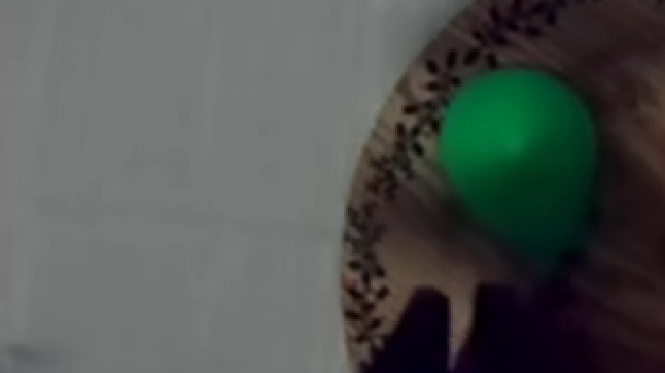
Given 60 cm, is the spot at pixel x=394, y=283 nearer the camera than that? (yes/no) Yes.
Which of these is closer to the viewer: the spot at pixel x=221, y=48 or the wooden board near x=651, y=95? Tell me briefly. The wooden board near x=651, y=95 sits closer.
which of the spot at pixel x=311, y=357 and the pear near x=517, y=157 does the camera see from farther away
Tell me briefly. The spot at pixel x=311, y=357 is further.
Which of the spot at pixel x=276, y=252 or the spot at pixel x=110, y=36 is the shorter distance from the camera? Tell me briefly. Going with the spot at pixel x=276, y=252.
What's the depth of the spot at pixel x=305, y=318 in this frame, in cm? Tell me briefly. About 40.4 cm from the camera.
